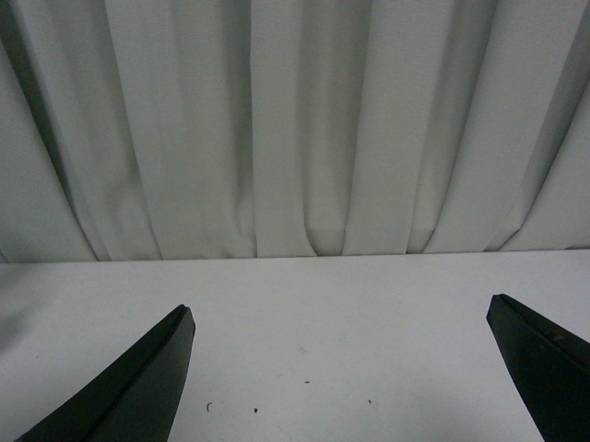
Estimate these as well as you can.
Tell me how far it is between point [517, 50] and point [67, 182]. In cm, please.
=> approx 55.7 centimetres
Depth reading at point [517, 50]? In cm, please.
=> 37.5 centimetres from the camera.
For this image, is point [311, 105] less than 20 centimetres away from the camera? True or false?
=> false
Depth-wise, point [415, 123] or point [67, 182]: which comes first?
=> Point [415, 123] sits closer.
